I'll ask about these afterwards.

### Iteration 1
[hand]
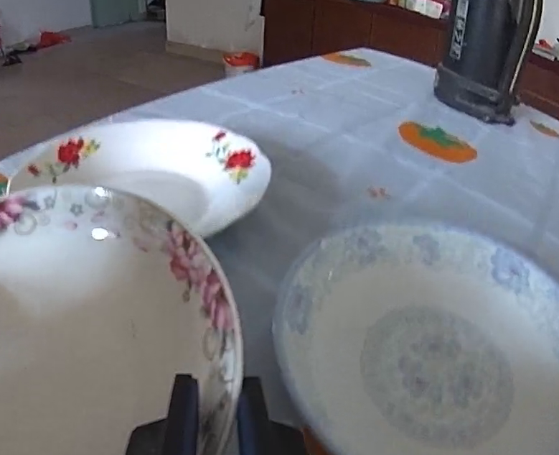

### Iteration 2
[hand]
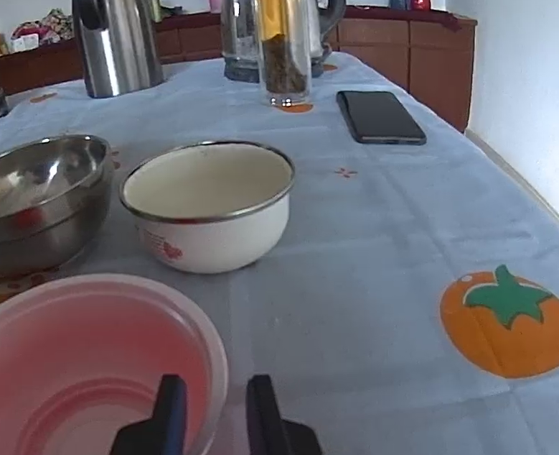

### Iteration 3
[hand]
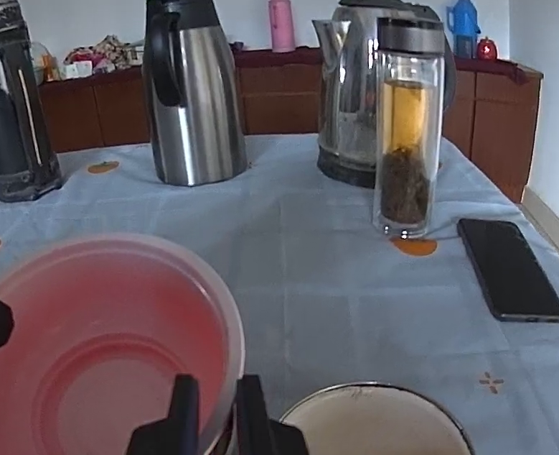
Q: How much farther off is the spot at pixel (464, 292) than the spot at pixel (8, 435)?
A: Around 0.23 m
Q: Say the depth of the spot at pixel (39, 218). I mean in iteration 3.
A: Around 0.53 m
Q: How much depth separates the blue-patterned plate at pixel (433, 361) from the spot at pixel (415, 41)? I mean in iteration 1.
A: Around 1.93 m
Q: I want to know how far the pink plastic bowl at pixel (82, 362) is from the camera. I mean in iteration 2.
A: Around 0.17 m
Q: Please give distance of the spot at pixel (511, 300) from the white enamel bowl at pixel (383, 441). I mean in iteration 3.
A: Around 0.20 m
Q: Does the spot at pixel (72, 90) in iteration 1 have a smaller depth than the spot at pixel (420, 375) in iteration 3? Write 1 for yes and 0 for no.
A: 0
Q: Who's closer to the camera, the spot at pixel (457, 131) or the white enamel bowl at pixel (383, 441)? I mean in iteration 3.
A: The white enamel bowl at pixel (383, 441)
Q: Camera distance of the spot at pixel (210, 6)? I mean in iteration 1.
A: Around 3.42 m
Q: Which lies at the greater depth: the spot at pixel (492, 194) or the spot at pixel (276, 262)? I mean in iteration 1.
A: The spot at pixel (492, 194)
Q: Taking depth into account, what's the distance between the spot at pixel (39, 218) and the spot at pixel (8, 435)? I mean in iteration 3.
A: Around 0.46 m
